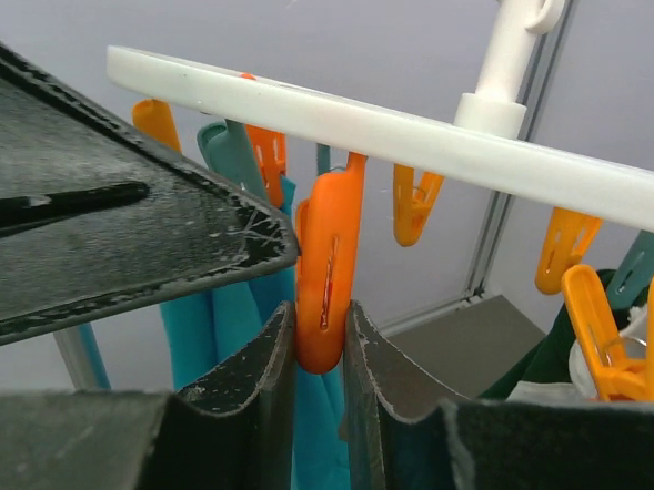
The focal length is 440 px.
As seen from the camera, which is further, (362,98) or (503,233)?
(503,233)

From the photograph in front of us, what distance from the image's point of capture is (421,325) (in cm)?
76.9

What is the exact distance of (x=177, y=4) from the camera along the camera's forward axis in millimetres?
407

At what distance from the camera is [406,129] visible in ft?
0.350

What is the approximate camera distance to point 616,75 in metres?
0.557

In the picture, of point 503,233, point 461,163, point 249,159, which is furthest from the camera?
point 503,233

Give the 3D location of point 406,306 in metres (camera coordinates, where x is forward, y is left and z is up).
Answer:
(0.826, -0.152, -0.117)

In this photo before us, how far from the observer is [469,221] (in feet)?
2.558

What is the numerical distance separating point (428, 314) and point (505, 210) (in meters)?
0.236

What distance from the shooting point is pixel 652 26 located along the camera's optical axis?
20.06 inches

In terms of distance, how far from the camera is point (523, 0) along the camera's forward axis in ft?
0.485

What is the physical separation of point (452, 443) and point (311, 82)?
518 mm

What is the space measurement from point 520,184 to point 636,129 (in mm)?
579

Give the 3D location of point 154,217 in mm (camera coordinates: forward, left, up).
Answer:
(85, 33, 5)

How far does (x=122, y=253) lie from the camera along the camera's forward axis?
0.082 metres

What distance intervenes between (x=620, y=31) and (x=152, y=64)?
2.066 feet

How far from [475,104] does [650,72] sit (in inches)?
20.21

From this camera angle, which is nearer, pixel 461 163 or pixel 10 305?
pixel 10 305

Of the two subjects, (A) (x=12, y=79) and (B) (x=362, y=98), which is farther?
(B) (x=362, y=98)

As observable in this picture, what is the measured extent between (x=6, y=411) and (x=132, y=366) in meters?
0.662

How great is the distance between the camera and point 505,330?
30.14 inches

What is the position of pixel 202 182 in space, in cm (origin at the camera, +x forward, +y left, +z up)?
(8.9, 2.5, 1.3)

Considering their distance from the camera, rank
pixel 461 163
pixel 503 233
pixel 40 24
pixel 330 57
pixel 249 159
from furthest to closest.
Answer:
pixel 503 233 > pixel 330 57 > pixel 40 24 > pixel 249 159 > pixel 461 163
